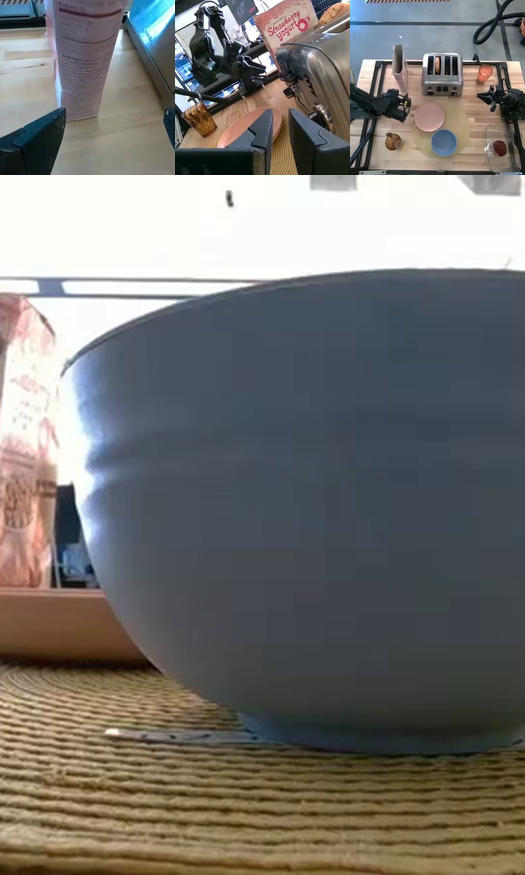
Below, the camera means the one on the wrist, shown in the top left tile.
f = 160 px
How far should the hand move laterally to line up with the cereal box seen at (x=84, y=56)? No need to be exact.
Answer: left: 1 inch
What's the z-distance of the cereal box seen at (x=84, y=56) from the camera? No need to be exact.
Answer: 5 inches
